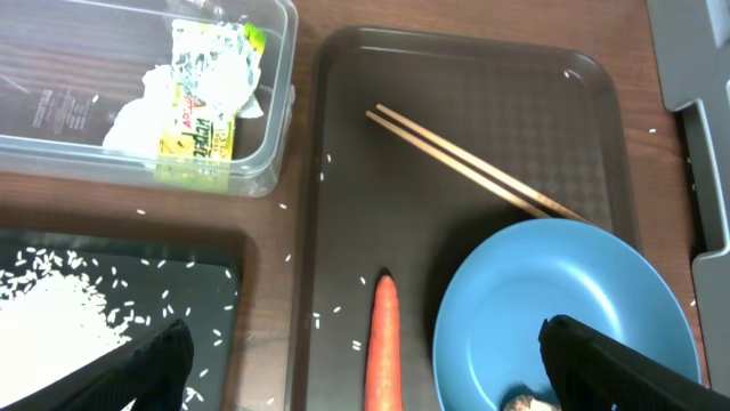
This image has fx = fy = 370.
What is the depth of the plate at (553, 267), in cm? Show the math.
Physical size: about 18.5 cm
Edges: (435, 326), (672, 293)
Size in pixels = sqrt((672 - 435)^2 + (326 - 293)^2) = 239 px
Depth = focal length * physical size / size in pixels = 370 * 18.5 / 239 = 28.6 cm
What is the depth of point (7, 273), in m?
0.275
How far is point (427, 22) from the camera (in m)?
0.381
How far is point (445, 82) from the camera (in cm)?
36.0
